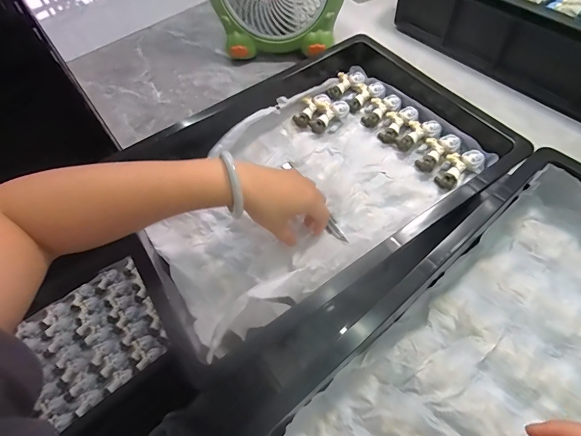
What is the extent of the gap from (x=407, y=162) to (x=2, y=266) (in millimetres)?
448

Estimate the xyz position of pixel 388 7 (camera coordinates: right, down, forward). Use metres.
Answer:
(0.211, -0.455, 0.724)

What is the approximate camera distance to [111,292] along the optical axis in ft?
2.467

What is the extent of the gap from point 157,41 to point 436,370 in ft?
2.497

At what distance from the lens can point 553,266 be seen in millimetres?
372

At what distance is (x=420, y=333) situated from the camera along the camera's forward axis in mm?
344

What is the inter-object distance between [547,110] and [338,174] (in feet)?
1.193

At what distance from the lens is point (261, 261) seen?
397 millimetres

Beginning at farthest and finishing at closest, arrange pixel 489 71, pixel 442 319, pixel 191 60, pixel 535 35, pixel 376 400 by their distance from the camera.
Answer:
pixel 191 60 → pixel 489 71 → pixel 535 35 → pixel 442 319 → pixel 376 400

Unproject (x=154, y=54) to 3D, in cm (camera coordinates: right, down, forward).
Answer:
(-27.5, -33.1, 68.0)

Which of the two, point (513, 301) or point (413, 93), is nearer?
point (513, 301)

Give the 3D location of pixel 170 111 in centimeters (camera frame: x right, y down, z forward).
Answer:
(-21.4, -18.9, 59.7)

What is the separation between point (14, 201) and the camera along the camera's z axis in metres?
0.264

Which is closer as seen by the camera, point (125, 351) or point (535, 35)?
point (535, 35)

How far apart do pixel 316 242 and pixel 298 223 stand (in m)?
0.043

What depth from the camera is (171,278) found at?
386 mm

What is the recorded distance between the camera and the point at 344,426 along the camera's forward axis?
312 mm

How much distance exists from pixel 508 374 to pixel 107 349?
2.290 feet

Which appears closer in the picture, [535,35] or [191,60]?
[535,35]

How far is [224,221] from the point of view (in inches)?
17.20

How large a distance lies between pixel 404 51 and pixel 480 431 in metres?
0.610

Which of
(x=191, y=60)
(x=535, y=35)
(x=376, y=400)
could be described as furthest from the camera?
(x=191, y=60)

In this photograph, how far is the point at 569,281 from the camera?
365mm
